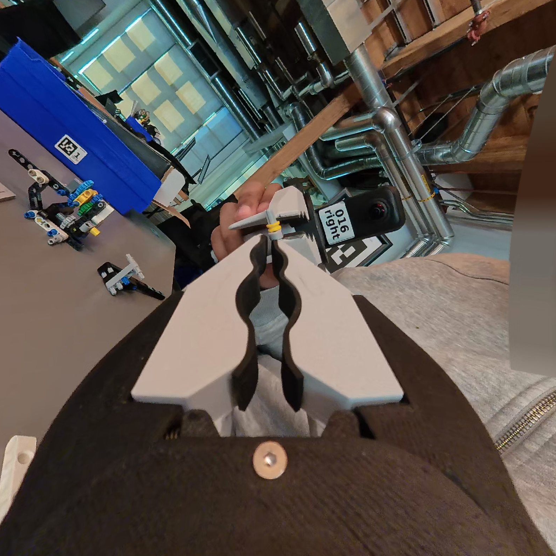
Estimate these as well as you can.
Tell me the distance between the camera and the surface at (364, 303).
3.6 inches.
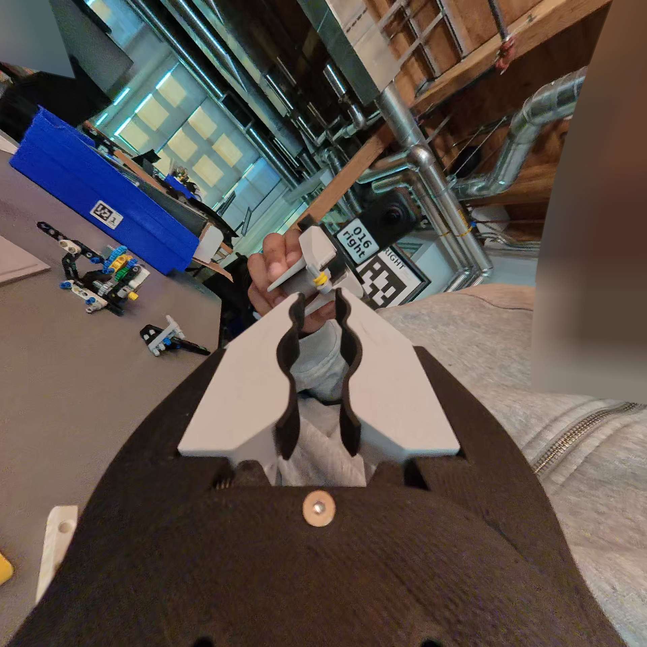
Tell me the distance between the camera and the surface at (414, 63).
109.9 inches.
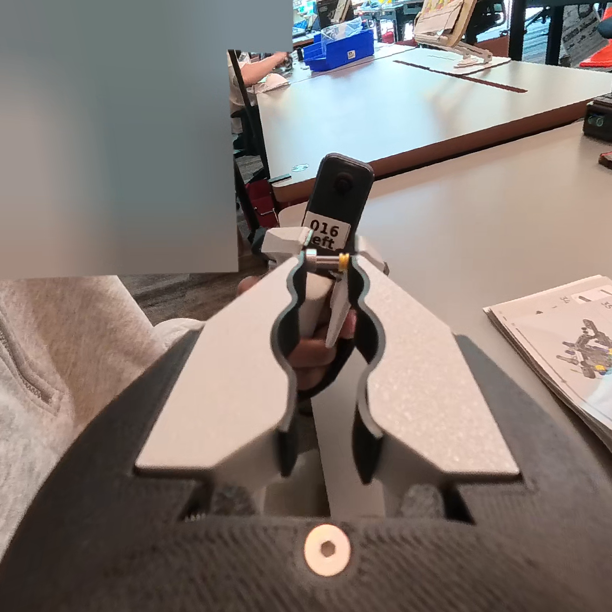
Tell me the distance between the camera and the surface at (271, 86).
62.9 inches.
